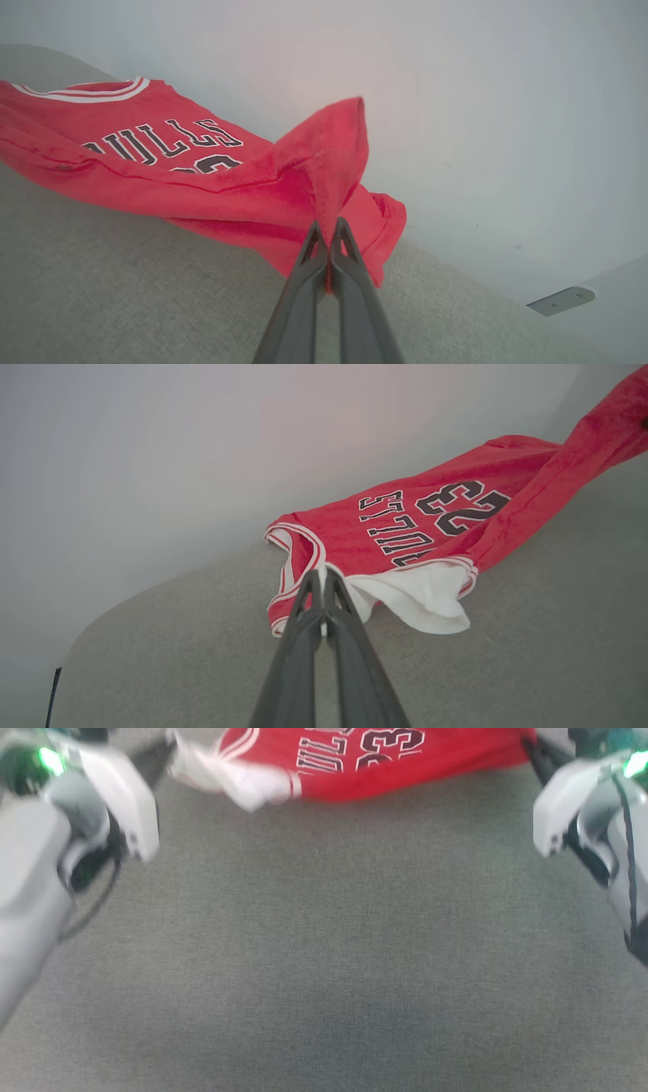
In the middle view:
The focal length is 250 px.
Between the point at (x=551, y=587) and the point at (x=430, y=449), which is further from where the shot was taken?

the point at (x=430, y=449)

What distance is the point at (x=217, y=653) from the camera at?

26.5 cm

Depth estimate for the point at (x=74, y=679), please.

27.8 cm

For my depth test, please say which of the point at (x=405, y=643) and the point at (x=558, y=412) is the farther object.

the point at (x=558, y=412)

